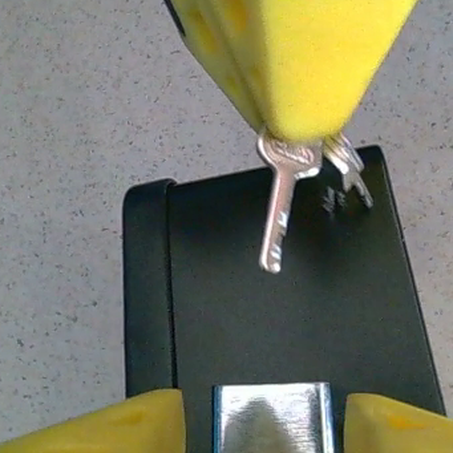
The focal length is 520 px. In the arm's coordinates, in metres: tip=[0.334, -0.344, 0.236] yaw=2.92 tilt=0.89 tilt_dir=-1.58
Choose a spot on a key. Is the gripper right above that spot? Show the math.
Key: pixel (292, 162)
Where the gripper would land: (288, 426)
Error right in the image ≈ 0.007 m
Error up in the image ≈ 0.049 m
Image right, in the arm's axes = (cos(yaw), sin(yaw)) = (cos(2.92), sin(2.92)) = (-0.976, 0.220)
Image up, in the arm's axes = (-sin(yaw), cos(yaw)) = (-0.220, -0.976)
Move = error right * image right + error up * image up = 0.007 * (-0.976, 0.220) + 0.049 * (-0.220, -0.976) = (-0.018, -0.046) m
New position = tip + move = (0.334, -0.344) + (-0.018, -0.046) = (0.316, -0.390) m
Length of the move = sqrt((-0.018)^2 + (-0.046)^2) = 0.049 m
Lined up (within 0.02 m)? 0.049 >= 0.02, so no
